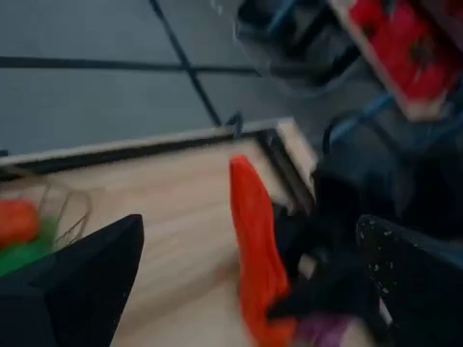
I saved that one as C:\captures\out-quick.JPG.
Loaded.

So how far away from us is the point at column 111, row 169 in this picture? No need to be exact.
~55 cm
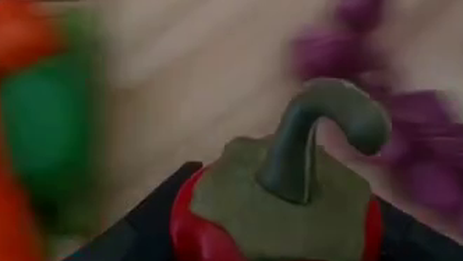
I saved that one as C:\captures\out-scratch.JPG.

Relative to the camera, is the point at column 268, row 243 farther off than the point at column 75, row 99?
no
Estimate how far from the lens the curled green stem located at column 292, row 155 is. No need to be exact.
~7 cm
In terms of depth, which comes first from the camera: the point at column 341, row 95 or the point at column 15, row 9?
the point at column 341, row 95
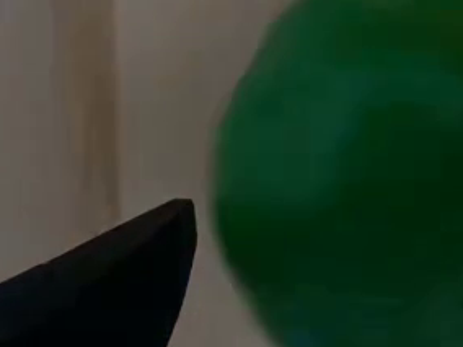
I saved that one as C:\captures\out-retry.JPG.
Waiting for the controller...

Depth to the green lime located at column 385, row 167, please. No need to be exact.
~8 cm
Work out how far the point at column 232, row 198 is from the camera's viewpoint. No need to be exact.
~10 cm
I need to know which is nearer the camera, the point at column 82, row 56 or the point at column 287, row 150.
the point at column 287, row 150
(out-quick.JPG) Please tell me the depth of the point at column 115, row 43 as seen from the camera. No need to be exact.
~188 cm
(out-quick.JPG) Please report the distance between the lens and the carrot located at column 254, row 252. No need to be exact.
~20 cm
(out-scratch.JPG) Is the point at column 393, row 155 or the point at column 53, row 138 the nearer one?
the point at column 53, row 138
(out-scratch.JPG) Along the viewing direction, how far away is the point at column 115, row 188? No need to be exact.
~37 cm
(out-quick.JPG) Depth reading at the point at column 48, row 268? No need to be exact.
~6 cm
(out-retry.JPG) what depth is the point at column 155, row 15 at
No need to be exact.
~13 cm
